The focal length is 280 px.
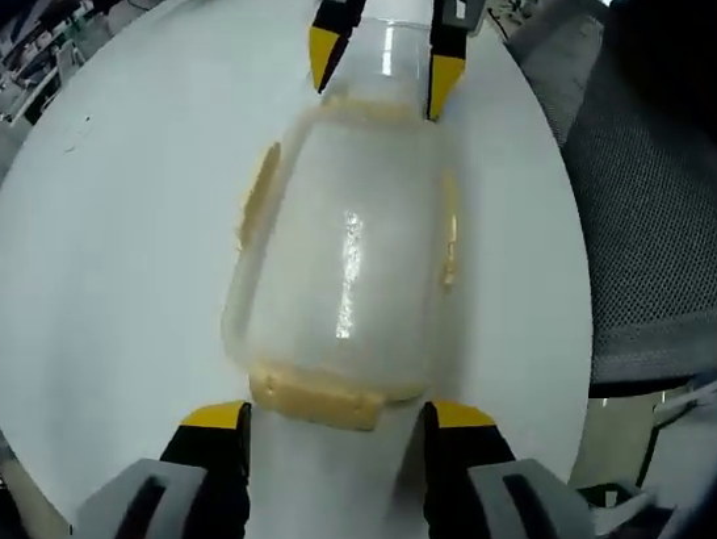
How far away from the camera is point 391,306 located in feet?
0.46

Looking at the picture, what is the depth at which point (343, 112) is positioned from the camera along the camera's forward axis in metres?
0.18

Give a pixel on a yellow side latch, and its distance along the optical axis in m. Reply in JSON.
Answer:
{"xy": [256, 193], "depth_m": 0.159}

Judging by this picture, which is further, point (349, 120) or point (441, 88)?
point (349, 120)

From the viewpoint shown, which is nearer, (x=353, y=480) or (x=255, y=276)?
(x=353, y=480)

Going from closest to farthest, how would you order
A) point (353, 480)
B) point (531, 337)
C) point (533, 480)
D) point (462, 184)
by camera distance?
point (533, 480), point (353, 480), point (531, 337), point (462, 184)

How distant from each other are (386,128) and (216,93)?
0.557ft

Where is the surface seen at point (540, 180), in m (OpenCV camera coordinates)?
(0.137, -0.067, 0.169)

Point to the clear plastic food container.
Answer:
(342, 266)

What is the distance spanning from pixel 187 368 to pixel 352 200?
13.7 cm

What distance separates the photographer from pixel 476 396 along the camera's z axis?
12.6 centimetres

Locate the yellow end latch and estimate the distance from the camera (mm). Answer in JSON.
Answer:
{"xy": [318, 398], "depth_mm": 117}

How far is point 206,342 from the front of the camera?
13.3cm

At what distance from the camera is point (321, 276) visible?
14.5 centimetres

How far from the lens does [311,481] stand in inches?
4.39

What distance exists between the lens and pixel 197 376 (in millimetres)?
127

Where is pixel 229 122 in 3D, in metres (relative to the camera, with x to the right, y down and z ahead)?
(-0.103, -0.119, 0.185)

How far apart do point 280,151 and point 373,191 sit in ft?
0.23

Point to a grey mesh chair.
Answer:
(653,233)

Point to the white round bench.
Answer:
(108, 220)

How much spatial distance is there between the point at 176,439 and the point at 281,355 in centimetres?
7.3

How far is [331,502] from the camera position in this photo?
0.353 feet
